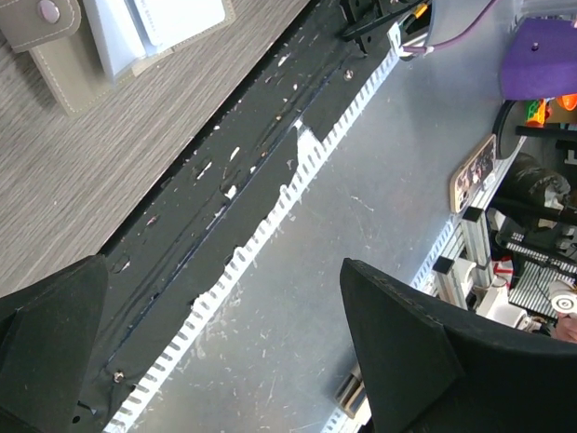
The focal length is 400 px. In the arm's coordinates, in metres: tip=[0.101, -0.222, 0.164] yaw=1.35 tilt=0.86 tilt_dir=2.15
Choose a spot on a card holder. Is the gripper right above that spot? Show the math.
Card holder: pixel (36, 11)
Where the gripper would land: (75, 185)
Gap right in the image ≈ -0.031 m
Gap up in the image ≈ 0.091 m
Image right, in the arm's axes = (cos(yaw), sin(yaw)) = (cos(1.35), sin(1.35)) = (0.219, 0.976)
Image up, in the arm's axes = (-sin(yaw), cos(yaw)) = (-0.976, 0.219)
Move = gap right × image right + gap up × image up = -0.031 × (0.219, 0.976) + 0.091 × (-0.976, 0.219) = (-0.096, -0.010) m
Goal = tip + move = (0.101, -0.222) + (-0.096, -0.010) = (0.005, -0.232) m
Length of the move = √((-0.096)² + (-0.010)²) = 0.097 m
Lined up (within 0.02 m)? 0.097 ≥ 0.02, so no
